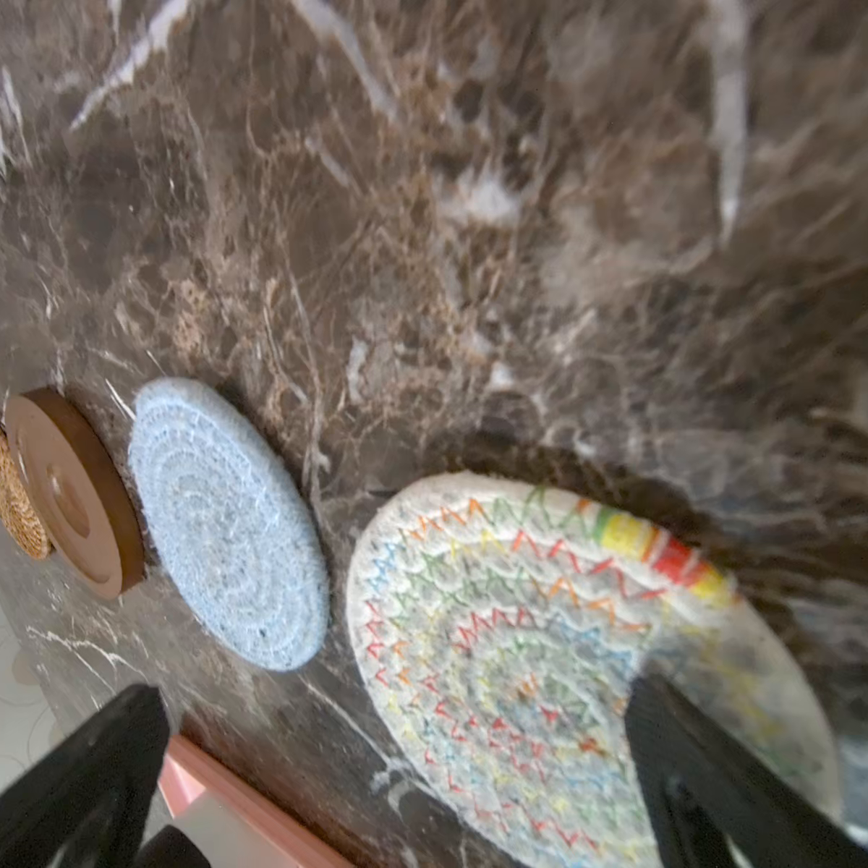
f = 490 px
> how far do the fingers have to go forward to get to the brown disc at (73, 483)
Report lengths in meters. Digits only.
0.14
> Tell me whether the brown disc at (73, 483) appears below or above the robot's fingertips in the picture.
above
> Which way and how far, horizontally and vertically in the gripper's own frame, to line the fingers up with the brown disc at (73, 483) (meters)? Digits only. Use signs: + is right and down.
(-0.15, 0.04)
